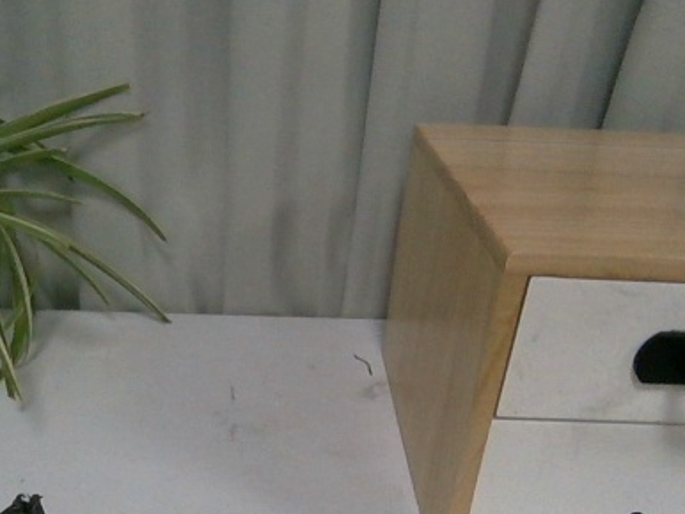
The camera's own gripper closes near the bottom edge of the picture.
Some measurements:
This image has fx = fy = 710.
### Could you estimate how far the drawer near column 595, row 350 is from the fingertips of the gripper?
28.8 cm

